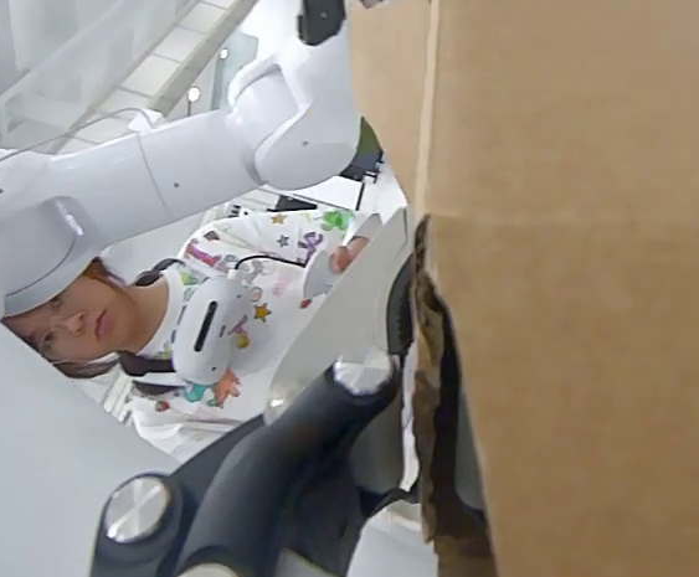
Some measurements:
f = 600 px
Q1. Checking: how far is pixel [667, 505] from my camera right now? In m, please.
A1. 0.046m

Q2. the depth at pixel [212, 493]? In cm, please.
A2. 7.7cm

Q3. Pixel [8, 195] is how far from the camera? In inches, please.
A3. 21.0in

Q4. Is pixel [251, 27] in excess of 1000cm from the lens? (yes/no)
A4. no

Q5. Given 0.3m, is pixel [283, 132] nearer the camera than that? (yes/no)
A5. no

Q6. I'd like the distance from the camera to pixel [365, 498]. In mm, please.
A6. 89mm

